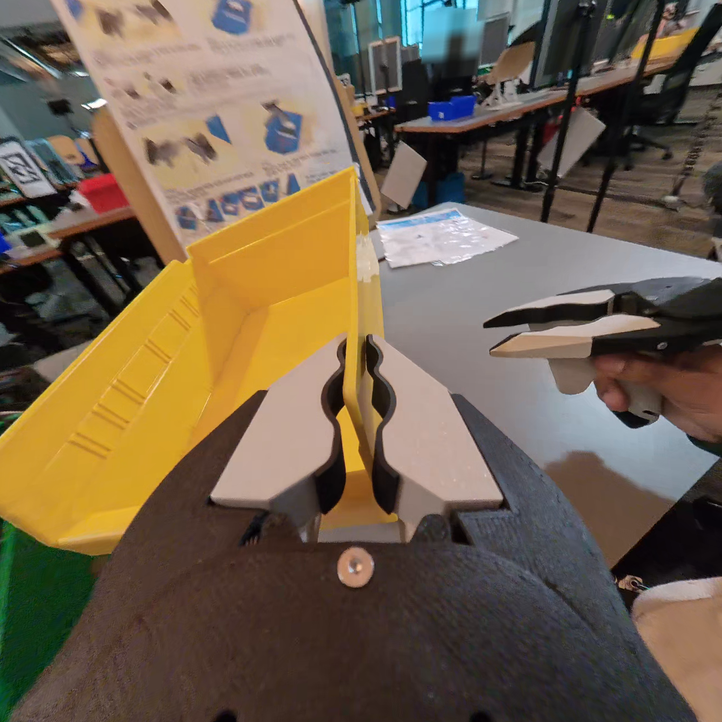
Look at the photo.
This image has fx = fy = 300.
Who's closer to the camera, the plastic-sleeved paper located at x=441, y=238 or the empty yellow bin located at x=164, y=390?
empty yellow bin
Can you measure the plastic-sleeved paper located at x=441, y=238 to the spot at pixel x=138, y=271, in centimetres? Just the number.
330.5
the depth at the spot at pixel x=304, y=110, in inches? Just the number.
16.9
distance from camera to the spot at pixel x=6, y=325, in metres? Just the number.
1.706
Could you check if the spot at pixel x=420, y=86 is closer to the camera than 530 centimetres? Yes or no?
Yes.
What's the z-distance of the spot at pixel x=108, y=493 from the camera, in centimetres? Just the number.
19.4
